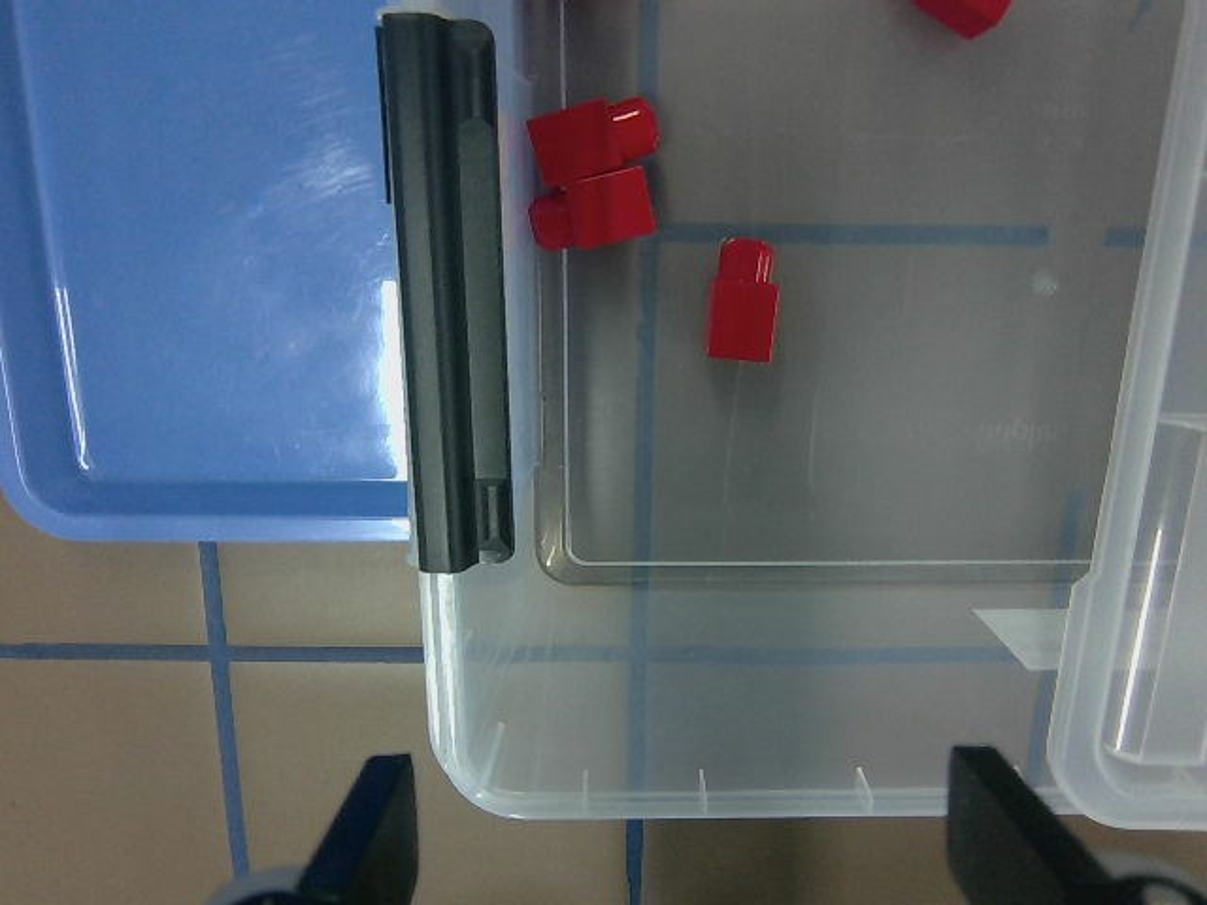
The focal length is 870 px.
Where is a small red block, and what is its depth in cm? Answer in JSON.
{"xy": [744, 315], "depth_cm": 41.9}
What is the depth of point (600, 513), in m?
0.477
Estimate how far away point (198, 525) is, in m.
0.452
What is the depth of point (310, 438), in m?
0.467
